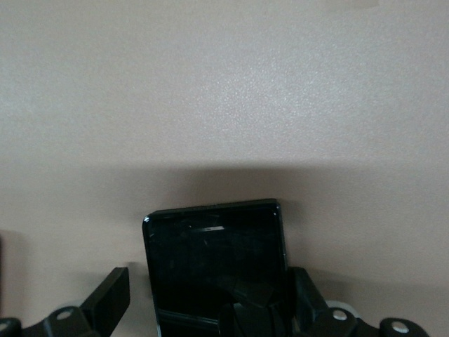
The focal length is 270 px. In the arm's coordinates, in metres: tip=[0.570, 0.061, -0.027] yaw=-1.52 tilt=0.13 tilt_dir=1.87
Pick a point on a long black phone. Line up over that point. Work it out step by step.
Long black phone: at (214, 267)
Spot straight below the gripper: (209, 274)
Error right in the picture ≈ 0.008 m
Error up in the picture ≈ 0.020 m
Picture right, in the arm's axes = (cos(yaw), sin(yaw)) = (cos(-1.52), sin(-1.52)) = (0.051, -0.999)
Picture up, in the arm's axes = (-sin(yaw), cos(yaw)) = (0.999, 0.051)
Move = error right × picture right + error up × picture up = 0.008 × (0.051, -0.999) + 0.020 × (0.999, 0.051) = (0.020, -0.007) m
Target = tip + move = (0.570, 0.061) + (0.020, -0.007) = (0.590, 0.054) m
Length of the move = √(0.020² + (-0.007)²) = 0.021 m
Lined up to begin with (within 0.02 m)? 0.021 ≥ 0.02, so no
